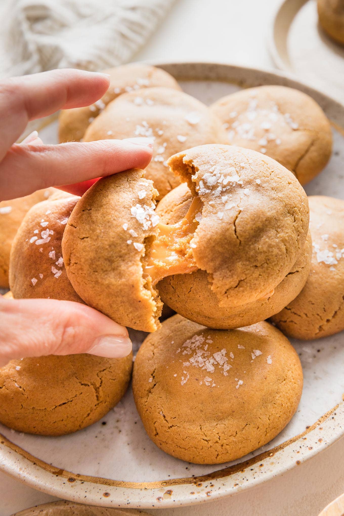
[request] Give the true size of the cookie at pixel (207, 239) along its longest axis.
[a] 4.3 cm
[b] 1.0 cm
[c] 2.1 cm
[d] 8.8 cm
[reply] [d] 8.8 cm
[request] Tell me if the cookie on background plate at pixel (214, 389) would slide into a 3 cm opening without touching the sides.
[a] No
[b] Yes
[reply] [a] No
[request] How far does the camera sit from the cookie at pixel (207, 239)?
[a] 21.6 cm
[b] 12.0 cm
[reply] [a] 21.6 cm
